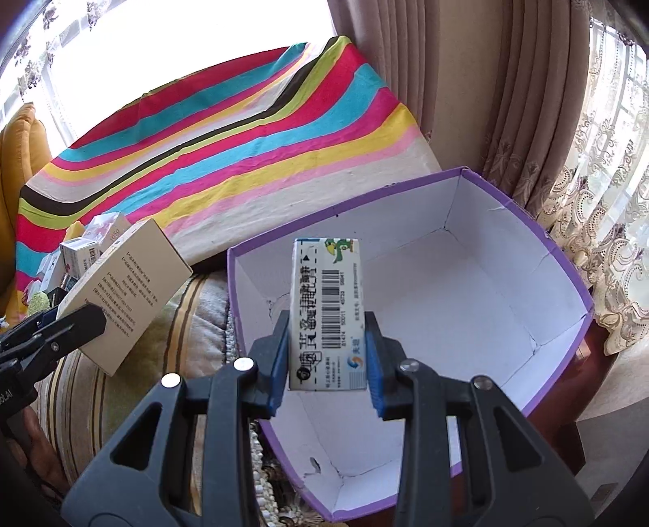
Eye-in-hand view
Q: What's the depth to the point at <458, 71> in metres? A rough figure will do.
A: 0.52 m
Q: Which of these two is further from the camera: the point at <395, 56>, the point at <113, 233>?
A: The point at <395, 56>
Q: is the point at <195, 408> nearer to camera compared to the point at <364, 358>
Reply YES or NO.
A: YES
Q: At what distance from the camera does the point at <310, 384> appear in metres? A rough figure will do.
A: 0.09 m
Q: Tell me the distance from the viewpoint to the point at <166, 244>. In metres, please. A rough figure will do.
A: 0.14 m
